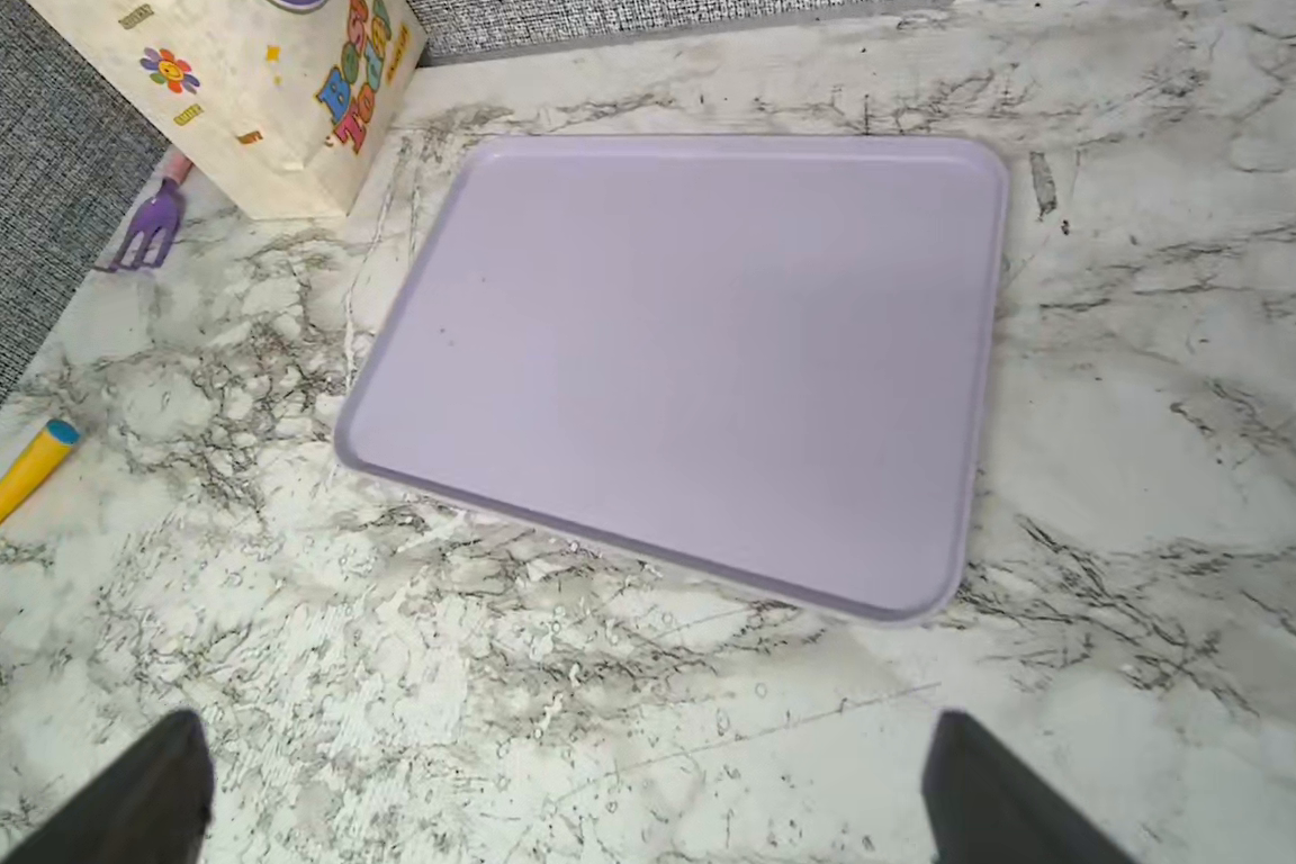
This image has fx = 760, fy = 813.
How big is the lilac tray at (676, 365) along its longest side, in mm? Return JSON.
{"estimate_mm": 384}
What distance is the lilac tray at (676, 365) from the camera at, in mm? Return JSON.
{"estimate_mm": 450}
